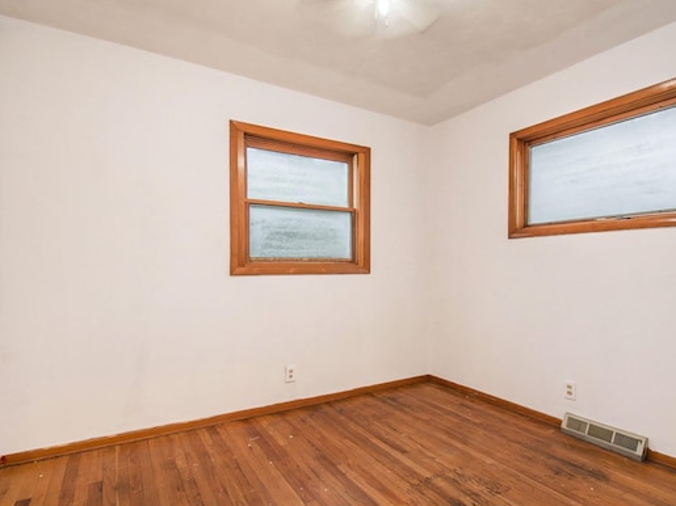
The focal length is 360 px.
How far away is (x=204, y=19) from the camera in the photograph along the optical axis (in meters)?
2.15

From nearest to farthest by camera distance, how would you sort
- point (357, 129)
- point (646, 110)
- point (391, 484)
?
point (391, 484) → point (646, 110) → point (357, 129)

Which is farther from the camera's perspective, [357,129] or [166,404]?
[357,129]

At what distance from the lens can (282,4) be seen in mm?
2018

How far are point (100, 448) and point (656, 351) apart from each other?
3451 millimetres

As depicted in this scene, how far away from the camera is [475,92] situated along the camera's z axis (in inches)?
119

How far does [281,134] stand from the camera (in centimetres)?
296

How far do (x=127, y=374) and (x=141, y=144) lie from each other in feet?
4.98

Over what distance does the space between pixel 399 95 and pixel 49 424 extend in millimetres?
3385

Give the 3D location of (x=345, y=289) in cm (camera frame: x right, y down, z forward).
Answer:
(7, 32, 326)

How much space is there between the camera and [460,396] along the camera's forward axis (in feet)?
10.7

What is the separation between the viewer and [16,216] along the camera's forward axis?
84.4 inches

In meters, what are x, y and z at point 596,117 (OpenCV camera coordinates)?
(1.79, -0.94, 2.48)

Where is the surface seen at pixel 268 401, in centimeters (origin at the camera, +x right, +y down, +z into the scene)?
(-54, 117, 286)

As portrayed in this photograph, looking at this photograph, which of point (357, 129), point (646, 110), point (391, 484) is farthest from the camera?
point (357, 129)

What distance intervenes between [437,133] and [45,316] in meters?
3.55

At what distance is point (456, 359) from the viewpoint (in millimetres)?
3434

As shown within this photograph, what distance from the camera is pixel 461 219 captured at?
3433mm

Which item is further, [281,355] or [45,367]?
[281,355]

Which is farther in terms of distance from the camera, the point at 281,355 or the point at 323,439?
the point at 281,355

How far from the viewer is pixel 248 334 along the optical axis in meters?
2.80

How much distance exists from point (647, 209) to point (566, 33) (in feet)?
3.96

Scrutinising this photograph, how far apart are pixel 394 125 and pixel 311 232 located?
4.57 feet
